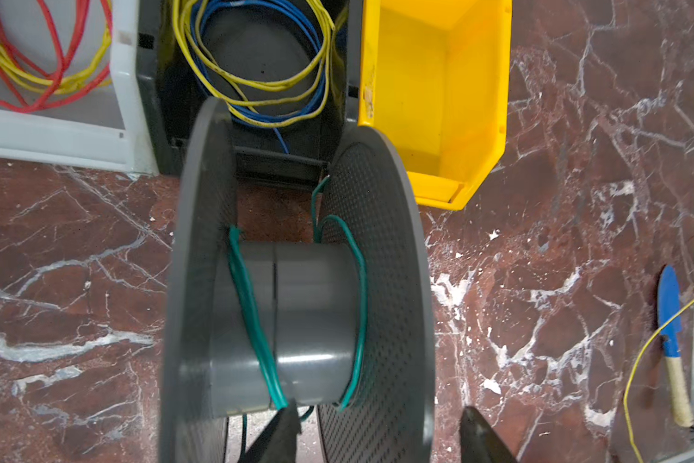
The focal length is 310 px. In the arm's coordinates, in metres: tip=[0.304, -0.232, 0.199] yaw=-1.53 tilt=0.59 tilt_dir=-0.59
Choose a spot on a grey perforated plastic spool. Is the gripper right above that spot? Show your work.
Grey perforated plastic spool: at (402, 348)
Going straight down, the gripper lands at: (335, 372)
Gap right in the picture ≈ 0.013 m
Gap up in the picture ≈ 0.018 m
Picture right, in the arm's axes = (cos(yaw), sin(yaw)) = (cos(-1.53), sin(-1.53)) = (0.041, -0.999)
Picture up, in the arm's axes = (-sin(yaw), cos(yaw)) = (0.999, 0.041)
Move = gap right × picture right + gap up × picture up = 0.013 × (0.041, -0.999) + 0.018 × (0.999, 0.041) = (0.019, -0.012) m
Goal = tip + move = (0.304, -0.232) + (0.019, -0.012) = (0.323, -0.244) m
Length of the move = √(0.019² + (-0.012)²) = 0.022 m
Lined up (within 0.02 m)? 0.022 ≥ 0.02, so no
